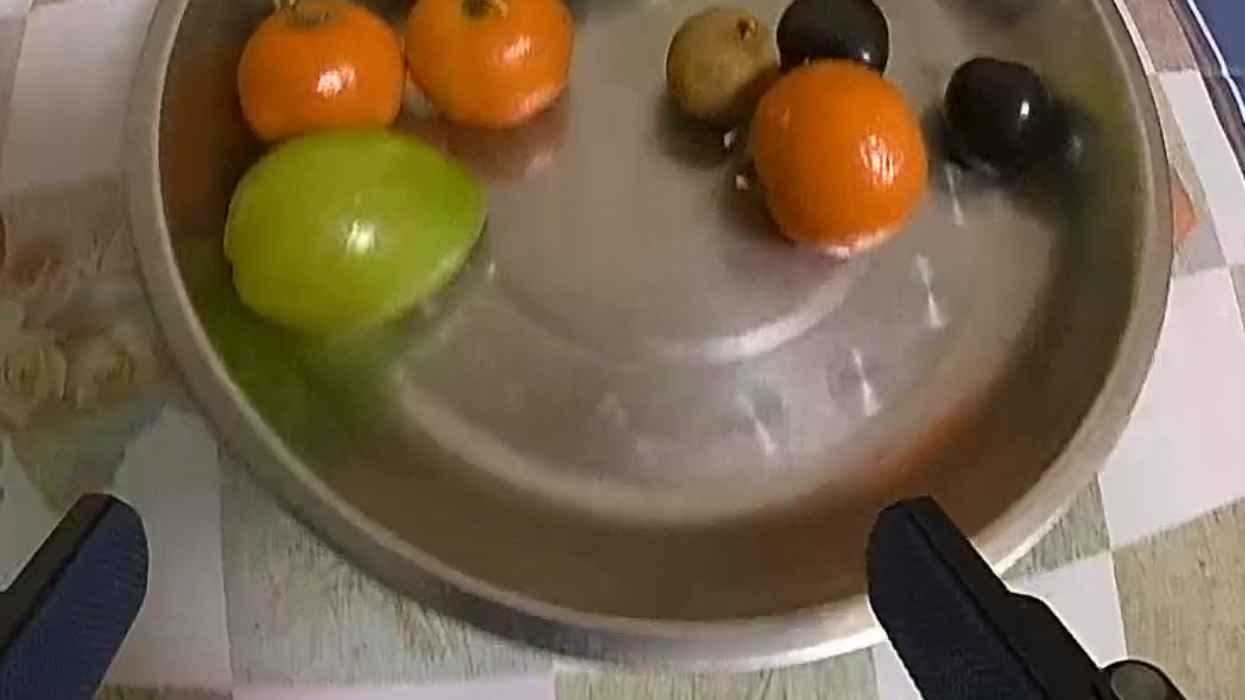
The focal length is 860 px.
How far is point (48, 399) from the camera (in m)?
0.177
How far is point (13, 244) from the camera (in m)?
0.192
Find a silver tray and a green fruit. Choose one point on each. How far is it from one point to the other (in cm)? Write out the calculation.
Silver tray: at (640, 435), depth ≈ 17.0 cm
Green fruit: at (346, 227), depth ≈ 15.3 cm
Difference in the image plane ≈ 7.0 cm
Depth difference = 17.0 − 15.3 = 1.7 cm
Total distance = √(difference in the image plane² + depth difference²) = √(7.0² + 1.7²) = 7.2 cm
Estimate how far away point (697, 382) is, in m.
0.174
